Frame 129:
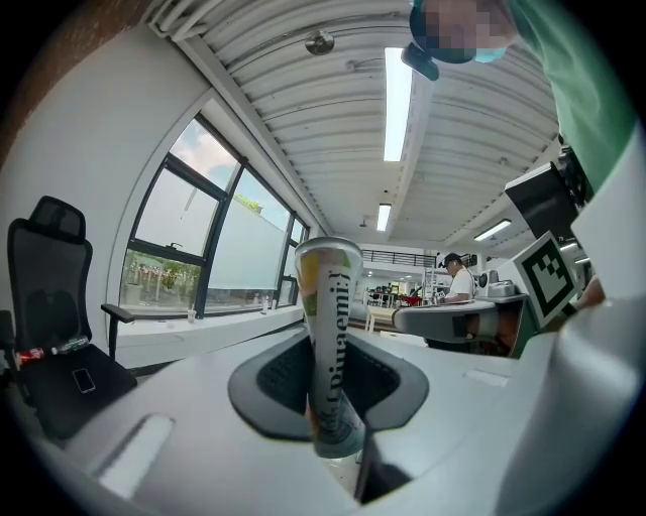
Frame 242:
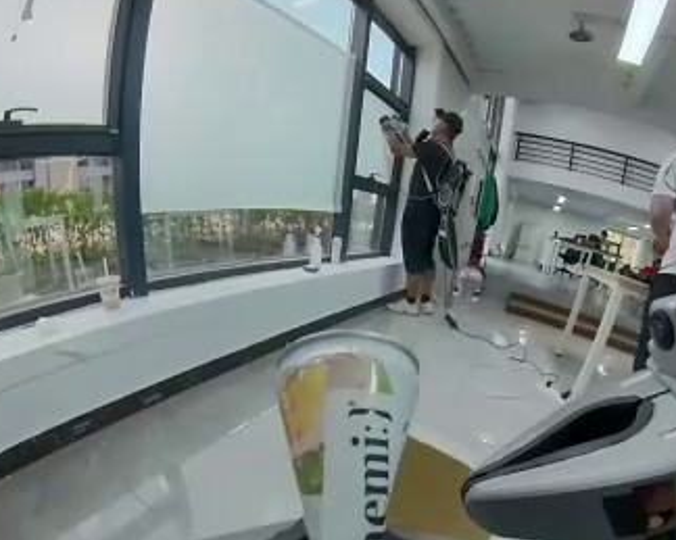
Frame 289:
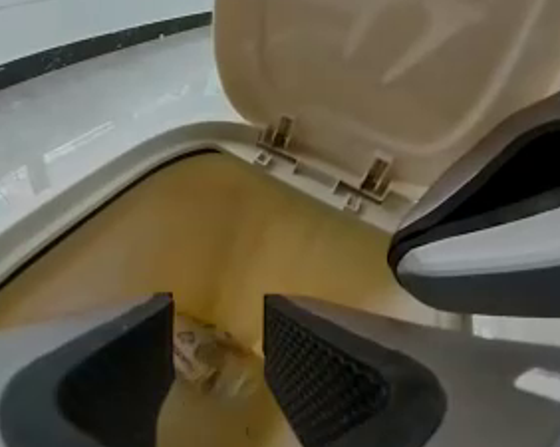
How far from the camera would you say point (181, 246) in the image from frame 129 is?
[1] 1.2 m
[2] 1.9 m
1
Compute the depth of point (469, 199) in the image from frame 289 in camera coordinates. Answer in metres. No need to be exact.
0.1 m
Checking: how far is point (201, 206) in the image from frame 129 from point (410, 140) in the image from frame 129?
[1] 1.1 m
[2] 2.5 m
2
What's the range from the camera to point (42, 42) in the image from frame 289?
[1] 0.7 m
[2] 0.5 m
1
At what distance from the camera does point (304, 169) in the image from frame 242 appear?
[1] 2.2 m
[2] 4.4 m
1
